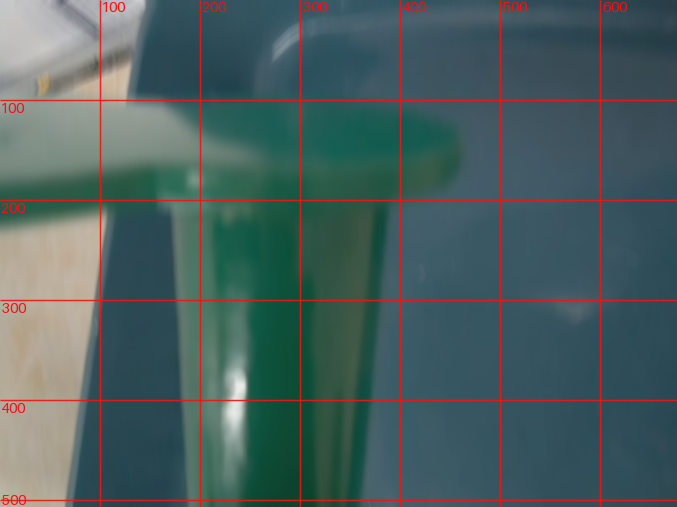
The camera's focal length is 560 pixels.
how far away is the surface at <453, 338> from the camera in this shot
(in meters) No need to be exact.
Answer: About 0.22m.
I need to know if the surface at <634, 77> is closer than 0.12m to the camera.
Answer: No.
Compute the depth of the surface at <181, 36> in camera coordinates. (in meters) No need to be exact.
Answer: About 0.23m.
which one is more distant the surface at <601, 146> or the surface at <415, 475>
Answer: The surface at <415, 475>.
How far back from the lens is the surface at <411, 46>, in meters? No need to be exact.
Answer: About 0.23m.
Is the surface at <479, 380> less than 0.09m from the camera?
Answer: No.
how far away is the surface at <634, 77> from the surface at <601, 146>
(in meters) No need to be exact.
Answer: About 0.02m.
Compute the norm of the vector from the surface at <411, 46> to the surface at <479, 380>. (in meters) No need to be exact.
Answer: About 0.12m.
